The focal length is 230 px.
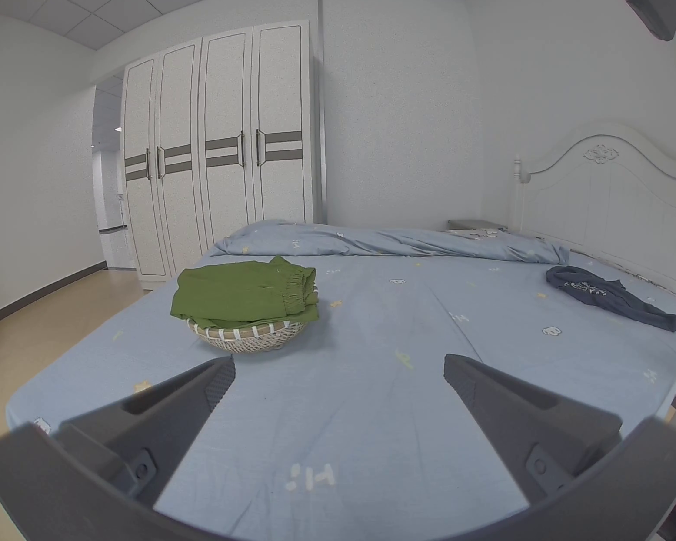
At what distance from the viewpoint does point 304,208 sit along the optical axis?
1.440 metres

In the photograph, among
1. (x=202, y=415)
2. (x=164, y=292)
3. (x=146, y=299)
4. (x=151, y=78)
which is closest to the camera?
(x=202, y=415)

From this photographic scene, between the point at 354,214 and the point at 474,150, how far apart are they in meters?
1.324

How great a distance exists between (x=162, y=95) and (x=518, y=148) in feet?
8.965

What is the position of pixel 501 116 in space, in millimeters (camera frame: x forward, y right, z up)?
(1371, 1397, 1247)

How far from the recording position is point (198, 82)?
3.554 feet

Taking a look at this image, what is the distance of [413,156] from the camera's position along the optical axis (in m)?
1.802

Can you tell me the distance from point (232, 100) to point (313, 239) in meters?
1.147

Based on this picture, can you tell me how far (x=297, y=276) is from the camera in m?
0.471

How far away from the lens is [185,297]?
34.5 cm

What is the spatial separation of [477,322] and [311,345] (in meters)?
0.370

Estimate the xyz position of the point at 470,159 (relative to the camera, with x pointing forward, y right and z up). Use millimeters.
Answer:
(1799, 1272, 1026)

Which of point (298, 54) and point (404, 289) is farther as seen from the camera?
point (298, 54)

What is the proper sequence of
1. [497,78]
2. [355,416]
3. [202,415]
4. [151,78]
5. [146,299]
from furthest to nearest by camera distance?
[497,78], [151,78], [146,299], [355,416], [202,415]

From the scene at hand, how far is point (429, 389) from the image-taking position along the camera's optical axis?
31.0cm

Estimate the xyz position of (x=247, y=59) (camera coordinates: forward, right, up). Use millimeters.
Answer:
(1058, -609, 1398)

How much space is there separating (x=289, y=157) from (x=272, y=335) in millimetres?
1283

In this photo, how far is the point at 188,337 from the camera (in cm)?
41.9

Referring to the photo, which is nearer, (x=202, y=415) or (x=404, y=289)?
(x=202, y=415)

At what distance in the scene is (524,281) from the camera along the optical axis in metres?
0.642

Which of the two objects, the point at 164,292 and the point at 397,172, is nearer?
the point at 164,292

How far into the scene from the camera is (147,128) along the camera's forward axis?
3.812 ft

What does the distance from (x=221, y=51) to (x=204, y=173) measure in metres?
0.900
